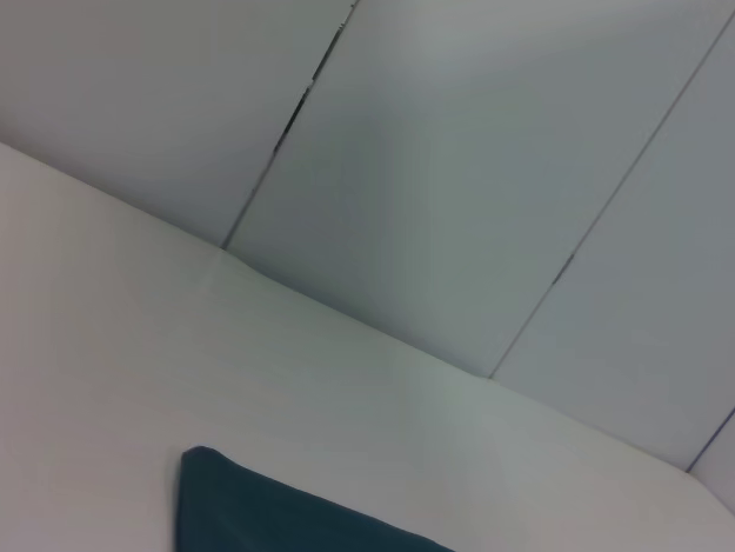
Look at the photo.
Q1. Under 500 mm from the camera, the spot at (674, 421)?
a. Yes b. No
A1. b

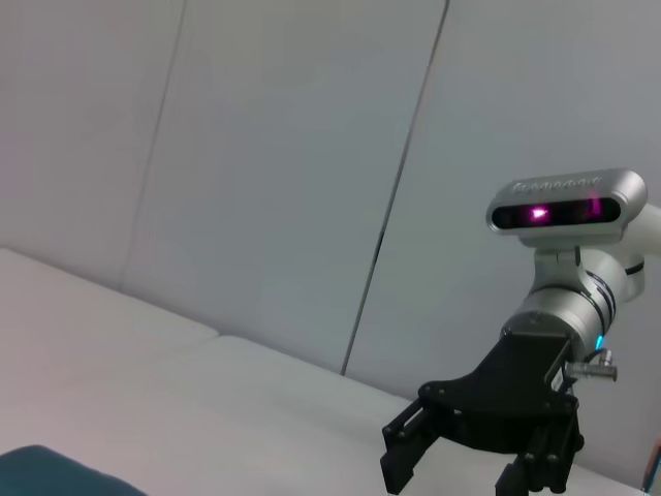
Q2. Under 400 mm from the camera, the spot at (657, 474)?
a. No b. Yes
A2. a

